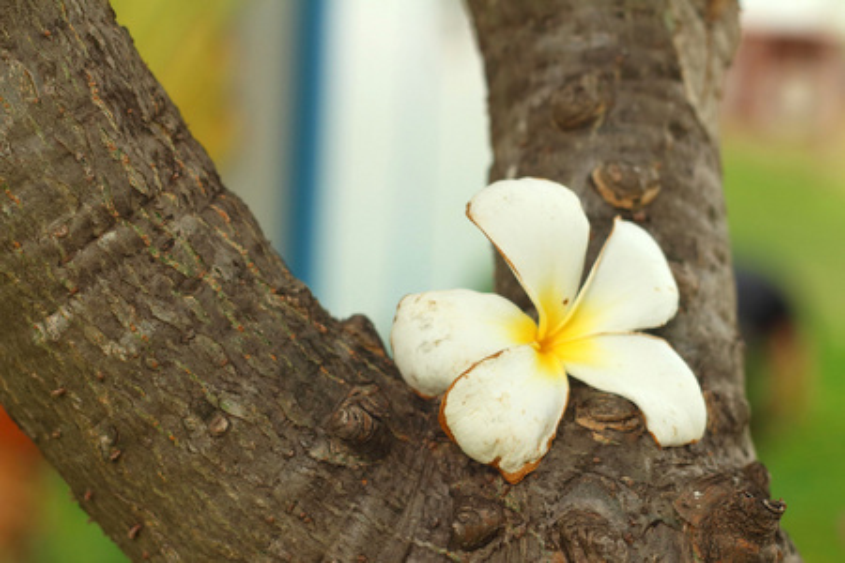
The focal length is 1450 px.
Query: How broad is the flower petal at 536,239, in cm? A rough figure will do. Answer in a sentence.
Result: The flower petal at 536,239 is roughly 2 cm across.
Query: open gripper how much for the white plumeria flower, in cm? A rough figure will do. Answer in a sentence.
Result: To fit around the white plumeria flower, the fingers should spread 7 cm.
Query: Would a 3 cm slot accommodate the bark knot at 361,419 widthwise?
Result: Yes
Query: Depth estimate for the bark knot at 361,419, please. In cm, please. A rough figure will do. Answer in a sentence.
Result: Seen from the camera, the bark knot at 361,419 lies at a depth of 33 cm.
